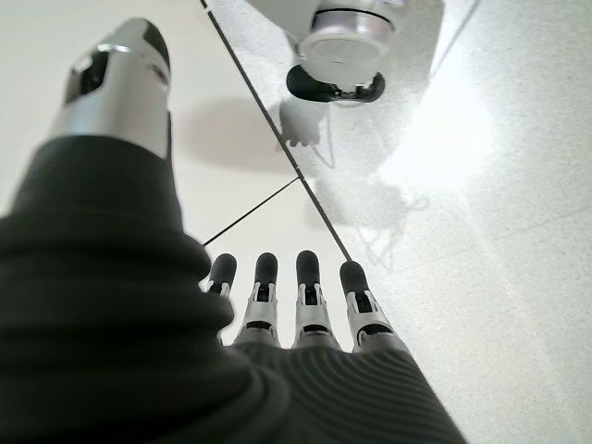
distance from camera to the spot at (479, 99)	0.495 m
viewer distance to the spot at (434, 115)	0.531 m
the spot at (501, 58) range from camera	0.464 m
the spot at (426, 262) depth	0.609 m
